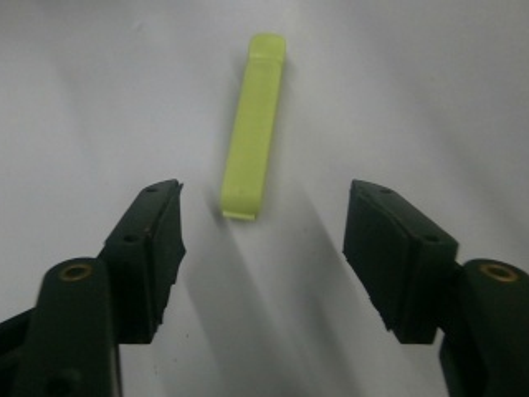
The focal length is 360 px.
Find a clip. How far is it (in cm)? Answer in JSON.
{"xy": [255, 124], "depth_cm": 11.8}
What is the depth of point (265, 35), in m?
0.128
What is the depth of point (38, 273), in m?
0.118
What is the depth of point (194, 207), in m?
0.121
